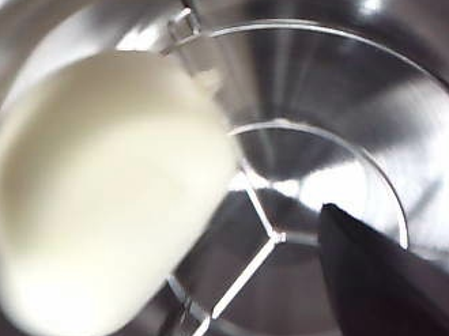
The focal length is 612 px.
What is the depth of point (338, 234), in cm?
11.0
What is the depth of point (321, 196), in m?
0.19
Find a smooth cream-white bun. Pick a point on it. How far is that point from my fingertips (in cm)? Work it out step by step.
Where the fingertips would meet: at (140, 226), depth ≈ 12.3 cm
Smooth cream-white bun: at (98, 191), depth ≈ 12.4 cm
Forward = object depth − fingertip depth = 12.4 − 12.3 = 0.1 cm
Right of the fingertips ≈ -0.9 cm
Down from the fingertips ≈ -0.7 cm
Straight-line distance = √(forward² + right² + down²) = √(0.1² + (-0.9)² + (-0.7)²) = 1.1 cm
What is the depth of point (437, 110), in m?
0.18
